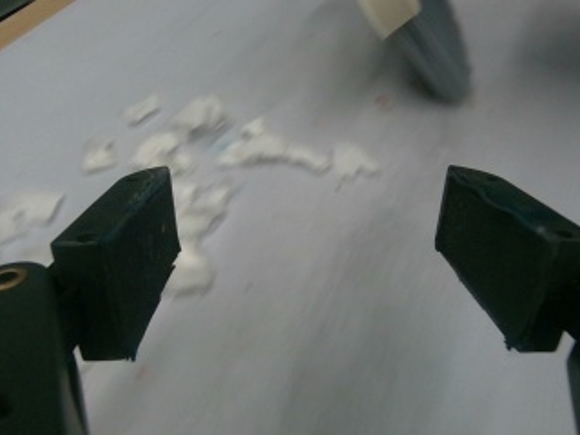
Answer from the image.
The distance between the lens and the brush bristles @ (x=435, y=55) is 0.238 m.
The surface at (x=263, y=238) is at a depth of 0.206 m.
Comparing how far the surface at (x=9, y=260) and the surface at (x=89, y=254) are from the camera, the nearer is the surface at (x=89, y=254).
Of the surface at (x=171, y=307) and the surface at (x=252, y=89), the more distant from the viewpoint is the surface at (x=252, y=89).
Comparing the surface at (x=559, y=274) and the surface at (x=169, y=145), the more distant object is the surface at (x=169, y=145).
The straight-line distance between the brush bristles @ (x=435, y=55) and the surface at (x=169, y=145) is 0.175 m.
